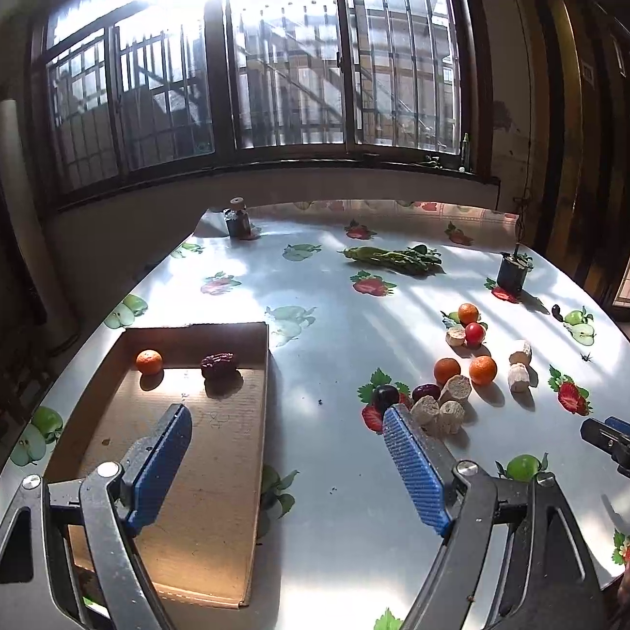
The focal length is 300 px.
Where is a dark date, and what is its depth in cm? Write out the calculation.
Pixel: (217, 366)
Edges: (200, 369), (238, 362)
Size in the image = sqrt((238 - 200)^2 + (369 - 362)^2) = 39 px
True size: about 4.3 cm
Distance from the camera = focal length * true size / size in the image = 300 * 4.3 / 39 = 33.1 cm
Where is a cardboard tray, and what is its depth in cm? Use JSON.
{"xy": [196, 552], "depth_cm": 17.7}
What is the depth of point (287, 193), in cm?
128.2
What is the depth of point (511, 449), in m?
0.22
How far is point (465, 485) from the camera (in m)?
0.06
